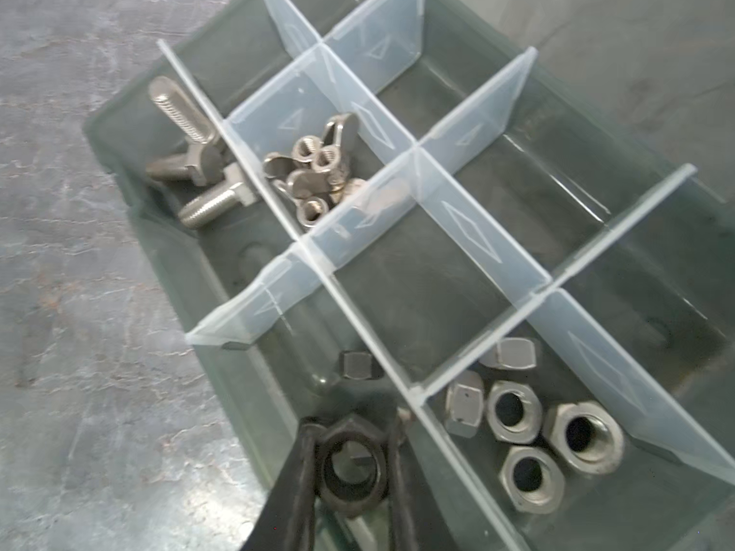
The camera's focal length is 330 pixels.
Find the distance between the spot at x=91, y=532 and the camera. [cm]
17.4 centimetres
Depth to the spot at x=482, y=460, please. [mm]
161 millimetres
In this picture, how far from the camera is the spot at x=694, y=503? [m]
0.114 metres
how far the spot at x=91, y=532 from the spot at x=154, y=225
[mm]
164 millimetres
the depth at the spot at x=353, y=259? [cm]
19.1 centimetres
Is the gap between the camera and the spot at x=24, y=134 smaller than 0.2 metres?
No
